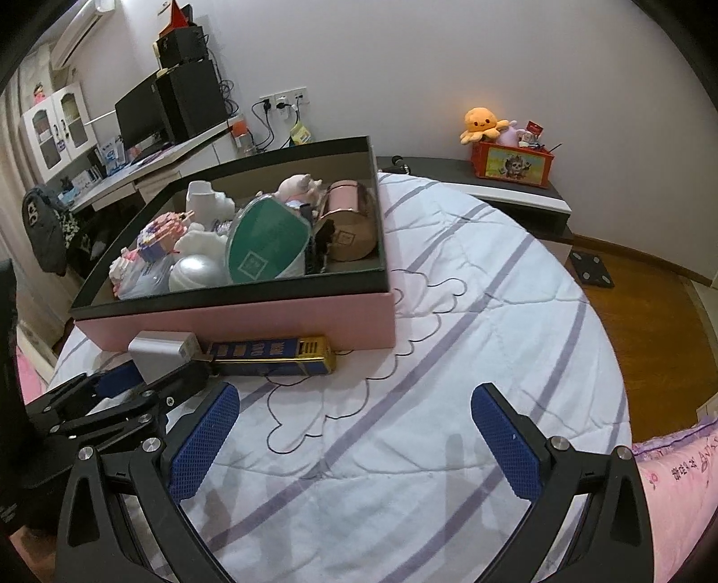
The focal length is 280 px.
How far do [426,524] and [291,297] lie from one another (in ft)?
0.412

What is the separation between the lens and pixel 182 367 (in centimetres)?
13.4

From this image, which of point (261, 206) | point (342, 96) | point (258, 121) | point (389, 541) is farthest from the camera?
point (258, 121)

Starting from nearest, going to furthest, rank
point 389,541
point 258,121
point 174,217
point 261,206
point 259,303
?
point 389,541
point 259,303
point 261,206
point 174,217
point 258,121

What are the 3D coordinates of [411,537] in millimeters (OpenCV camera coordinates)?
(26, 103, 90)

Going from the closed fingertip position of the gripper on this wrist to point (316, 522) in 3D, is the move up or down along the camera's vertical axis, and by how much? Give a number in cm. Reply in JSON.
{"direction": "down", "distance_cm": 6.4}

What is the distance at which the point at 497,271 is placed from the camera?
0.185 meters

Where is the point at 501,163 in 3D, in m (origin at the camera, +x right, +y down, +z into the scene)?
(0.578, -0.563, 0.862)

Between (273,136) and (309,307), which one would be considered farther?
(273,136)

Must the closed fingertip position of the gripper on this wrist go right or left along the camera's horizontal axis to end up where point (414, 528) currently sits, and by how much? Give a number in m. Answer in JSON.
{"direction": "right", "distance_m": 0.026}

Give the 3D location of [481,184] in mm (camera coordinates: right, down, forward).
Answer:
(485, -464, 894)

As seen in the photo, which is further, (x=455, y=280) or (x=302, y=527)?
(x=455, y=280)

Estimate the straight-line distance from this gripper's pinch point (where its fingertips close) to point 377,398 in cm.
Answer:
1.9

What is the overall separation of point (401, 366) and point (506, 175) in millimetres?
1097

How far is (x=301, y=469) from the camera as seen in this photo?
119 mm

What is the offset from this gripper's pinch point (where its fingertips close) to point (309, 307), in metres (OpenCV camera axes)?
(-0.022, -0.037, 0.004)

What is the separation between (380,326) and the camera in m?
0.144

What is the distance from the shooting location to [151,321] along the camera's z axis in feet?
0.473

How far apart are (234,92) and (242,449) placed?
1518mm

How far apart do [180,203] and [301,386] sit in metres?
0.325

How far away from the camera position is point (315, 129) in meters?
1.106

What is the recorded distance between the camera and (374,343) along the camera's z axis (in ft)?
0.507

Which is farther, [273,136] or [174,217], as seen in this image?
[273,136]

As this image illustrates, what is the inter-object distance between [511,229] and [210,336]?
0.842ft

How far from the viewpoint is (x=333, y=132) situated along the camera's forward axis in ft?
3.629

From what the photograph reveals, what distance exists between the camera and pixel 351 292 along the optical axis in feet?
0.417

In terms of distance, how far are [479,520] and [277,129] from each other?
147.6cm
